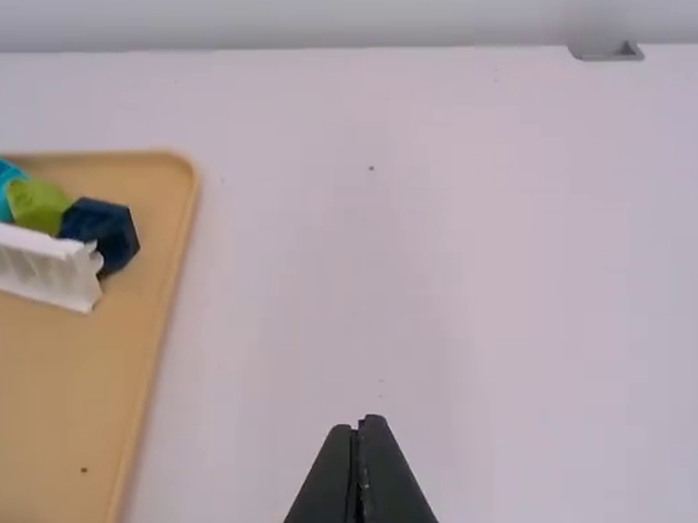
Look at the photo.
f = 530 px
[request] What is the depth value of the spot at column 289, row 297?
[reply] 302 mm.
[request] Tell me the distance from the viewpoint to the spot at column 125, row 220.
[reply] 299 mm.
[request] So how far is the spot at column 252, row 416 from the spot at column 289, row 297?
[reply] 73 mm.
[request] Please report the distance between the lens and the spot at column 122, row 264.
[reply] 312 mm.
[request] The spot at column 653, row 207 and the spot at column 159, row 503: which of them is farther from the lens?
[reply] The spot at column 653, row 207.
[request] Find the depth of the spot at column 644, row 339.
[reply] 281 mm.
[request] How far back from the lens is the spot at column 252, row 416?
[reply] 255 mm.
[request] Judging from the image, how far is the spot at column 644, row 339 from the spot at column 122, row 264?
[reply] 296 mm.
